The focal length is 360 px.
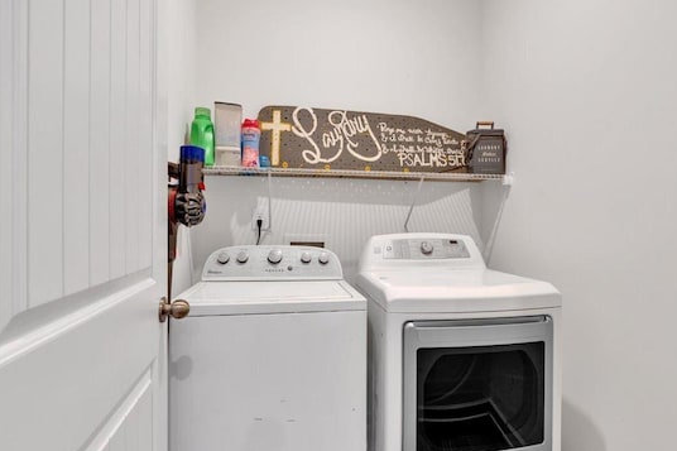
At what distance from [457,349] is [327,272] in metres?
0.73

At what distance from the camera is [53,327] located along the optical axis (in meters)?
0.42

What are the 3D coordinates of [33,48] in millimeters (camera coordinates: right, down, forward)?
(-313, -181, 387)

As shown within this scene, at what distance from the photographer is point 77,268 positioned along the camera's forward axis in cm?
47

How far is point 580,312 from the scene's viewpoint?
147 centimetres

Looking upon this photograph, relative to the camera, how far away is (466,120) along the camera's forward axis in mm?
2293

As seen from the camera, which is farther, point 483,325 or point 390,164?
point 390,164

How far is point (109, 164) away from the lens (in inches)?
22.1

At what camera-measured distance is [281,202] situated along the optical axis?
2071mm

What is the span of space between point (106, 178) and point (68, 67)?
159 millimetres

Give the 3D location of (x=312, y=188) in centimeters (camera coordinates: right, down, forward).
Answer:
(-15, -21, 211)

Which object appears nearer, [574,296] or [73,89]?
[73,89]

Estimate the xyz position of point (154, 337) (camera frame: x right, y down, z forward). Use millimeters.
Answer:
(-409, 252, 803)

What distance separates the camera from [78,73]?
0.47 m

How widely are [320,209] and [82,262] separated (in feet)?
5.43

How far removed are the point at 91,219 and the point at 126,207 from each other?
13 cm

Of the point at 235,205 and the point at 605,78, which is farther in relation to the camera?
the point at 235,205

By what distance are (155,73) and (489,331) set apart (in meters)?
1.24

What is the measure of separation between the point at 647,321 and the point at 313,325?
1.16m

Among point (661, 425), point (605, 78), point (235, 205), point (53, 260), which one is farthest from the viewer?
point (235, 205)

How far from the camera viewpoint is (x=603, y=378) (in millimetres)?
1352

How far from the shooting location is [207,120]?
1.75 m

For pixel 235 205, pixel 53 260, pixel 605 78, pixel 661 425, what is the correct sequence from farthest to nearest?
pixel 235 205
pixel 605 78
pixel 661 425
pixel 53 260
